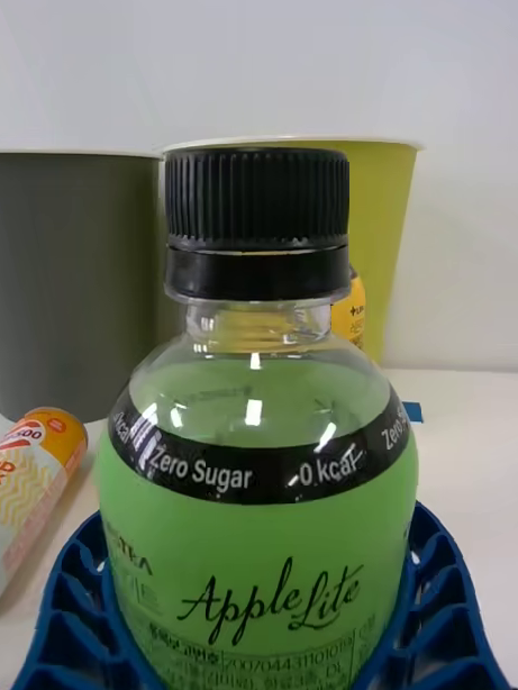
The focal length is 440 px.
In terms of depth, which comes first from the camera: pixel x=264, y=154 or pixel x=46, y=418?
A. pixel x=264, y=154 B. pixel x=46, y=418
A.
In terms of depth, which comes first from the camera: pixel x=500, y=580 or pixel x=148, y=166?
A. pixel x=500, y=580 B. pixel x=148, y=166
A.
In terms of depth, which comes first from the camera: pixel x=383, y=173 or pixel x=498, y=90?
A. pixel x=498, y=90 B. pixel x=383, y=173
B.
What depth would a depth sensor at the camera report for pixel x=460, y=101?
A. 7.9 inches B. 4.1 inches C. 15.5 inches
C.
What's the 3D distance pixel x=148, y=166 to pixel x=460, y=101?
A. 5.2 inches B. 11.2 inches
B.
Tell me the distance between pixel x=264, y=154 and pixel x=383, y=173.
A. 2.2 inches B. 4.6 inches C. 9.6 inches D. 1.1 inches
C.
